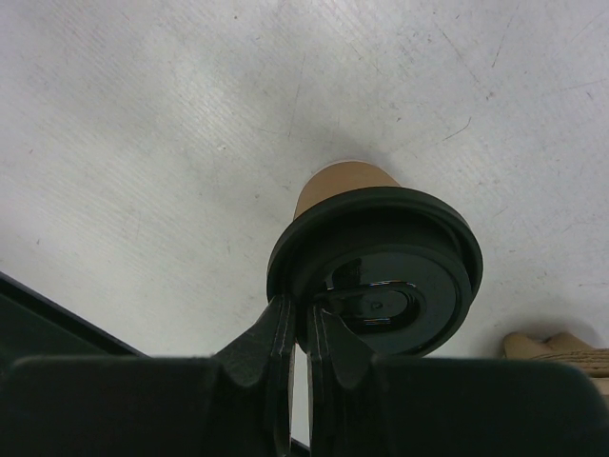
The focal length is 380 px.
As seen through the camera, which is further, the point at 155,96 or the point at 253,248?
the point at 253,248

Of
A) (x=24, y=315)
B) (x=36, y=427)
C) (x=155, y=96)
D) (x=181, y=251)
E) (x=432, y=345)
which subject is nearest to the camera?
(x=36, y=427)

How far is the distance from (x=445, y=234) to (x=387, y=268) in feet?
0.09

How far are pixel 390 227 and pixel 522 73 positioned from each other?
0.15 metres

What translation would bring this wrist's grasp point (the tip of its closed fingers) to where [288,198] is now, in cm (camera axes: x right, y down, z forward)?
(-0.6, -3.7, 9.7)

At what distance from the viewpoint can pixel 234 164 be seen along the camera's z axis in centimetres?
23.3

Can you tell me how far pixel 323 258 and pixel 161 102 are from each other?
0.476 feet

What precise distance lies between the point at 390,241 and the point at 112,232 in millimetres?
205

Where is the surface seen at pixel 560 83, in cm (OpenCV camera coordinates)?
(14.9, -8.3, 21.3)

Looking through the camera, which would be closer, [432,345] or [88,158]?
[432,345]

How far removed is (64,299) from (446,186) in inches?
11.49

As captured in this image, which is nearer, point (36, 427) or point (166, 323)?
point (36, 427)

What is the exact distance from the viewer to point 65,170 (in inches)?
9.15

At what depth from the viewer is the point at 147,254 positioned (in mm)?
266

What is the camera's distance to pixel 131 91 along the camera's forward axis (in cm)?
21.0

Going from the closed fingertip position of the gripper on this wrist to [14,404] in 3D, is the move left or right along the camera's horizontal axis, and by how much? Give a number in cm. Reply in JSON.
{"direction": "left", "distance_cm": 2.0}

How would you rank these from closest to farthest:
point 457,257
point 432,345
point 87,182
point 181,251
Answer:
point 457,257
point 432,345
point 87,182
point 181,251

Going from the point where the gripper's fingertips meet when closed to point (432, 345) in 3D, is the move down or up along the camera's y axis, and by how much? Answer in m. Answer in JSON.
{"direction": "down", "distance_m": 0.032}

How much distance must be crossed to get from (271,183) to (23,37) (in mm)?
152

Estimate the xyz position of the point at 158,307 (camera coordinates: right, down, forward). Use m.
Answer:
(-0.113, 0.063, 0.291)

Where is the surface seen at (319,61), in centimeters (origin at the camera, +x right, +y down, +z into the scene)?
(0.9, -9.1, 20.4)

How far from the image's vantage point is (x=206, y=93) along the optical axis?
0.21 metres

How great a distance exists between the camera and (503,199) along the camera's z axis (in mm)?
250

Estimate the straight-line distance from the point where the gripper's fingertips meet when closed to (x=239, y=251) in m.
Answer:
0.12

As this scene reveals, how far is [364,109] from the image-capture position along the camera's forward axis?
0.22 meters

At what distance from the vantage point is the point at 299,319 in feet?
0.46

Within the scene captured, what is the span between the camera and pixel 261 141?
0.23 meters
